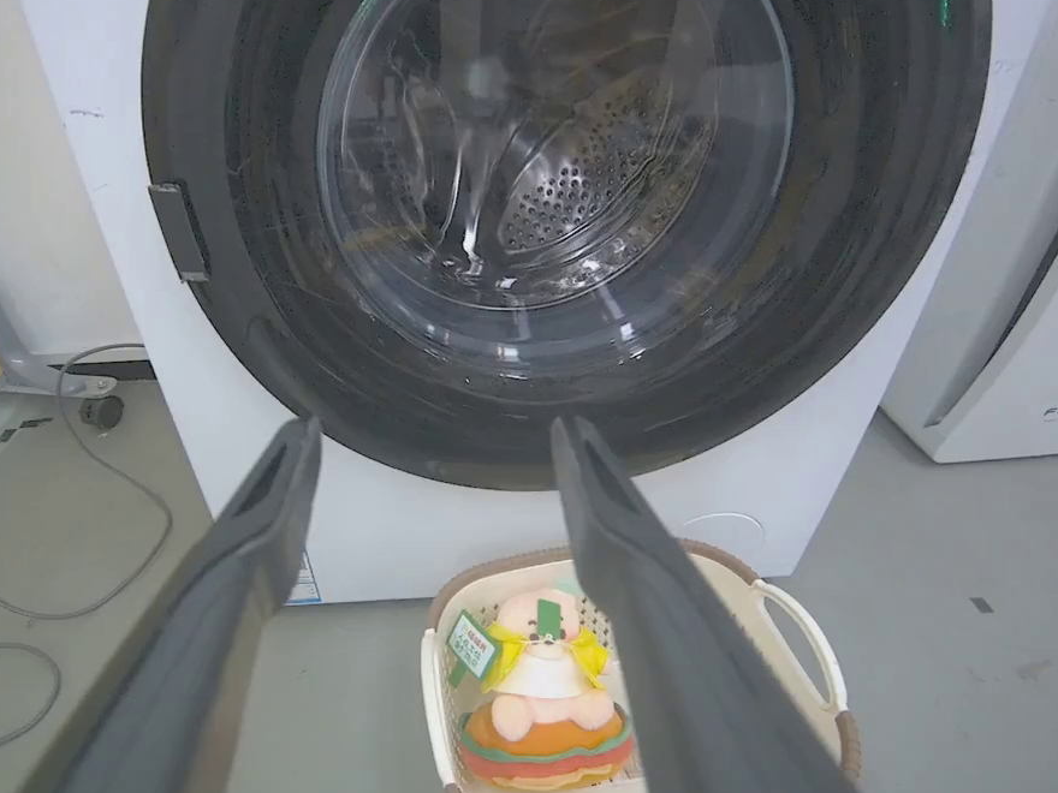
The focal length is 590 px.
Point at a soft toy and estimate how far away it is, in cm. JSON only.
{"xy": [546, 737], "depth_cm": 47.7}
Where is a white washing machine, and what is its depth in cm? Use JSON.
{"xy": [535, 200], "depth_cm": 43.4}
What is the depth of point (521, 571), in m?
0.535
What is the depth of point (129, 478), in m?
0.883
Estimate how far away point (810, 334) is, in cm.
41.3
